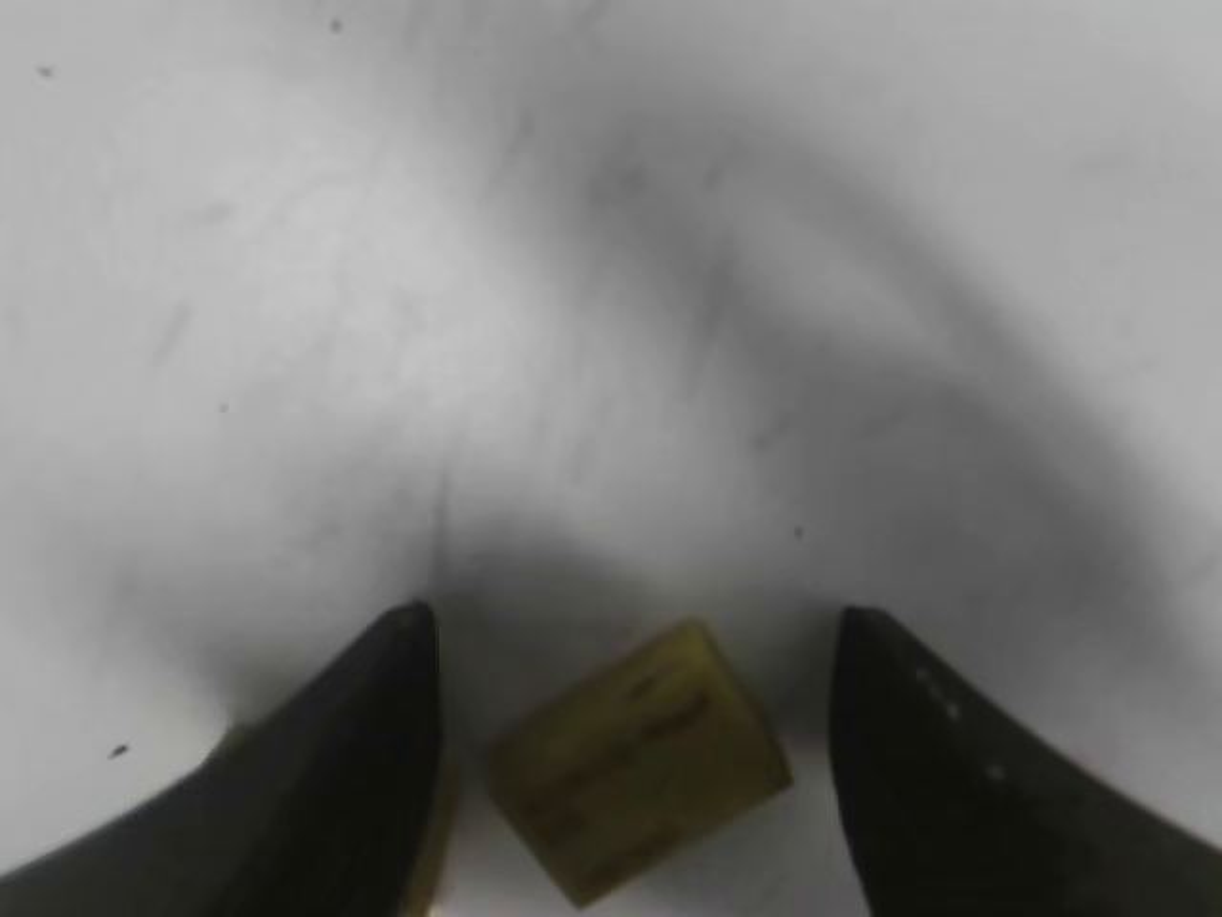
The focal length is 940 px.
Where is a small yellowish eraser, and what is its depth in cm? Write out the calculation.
Pixel: (638, 784)
Edge pixels: (518, 834), (750, 694)
Size in pixels = √((750 - 518)² + (834 - 694)²) = 271 px
Real size ≈ 3.4 cm
Depth = focal length · real size / size in pixels = 940 · 3.4 / 271 = 11.8 cm
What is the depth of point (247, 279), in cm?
11.0
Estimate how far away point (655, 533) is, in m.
0.118
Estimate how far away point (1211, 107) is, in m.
0.108
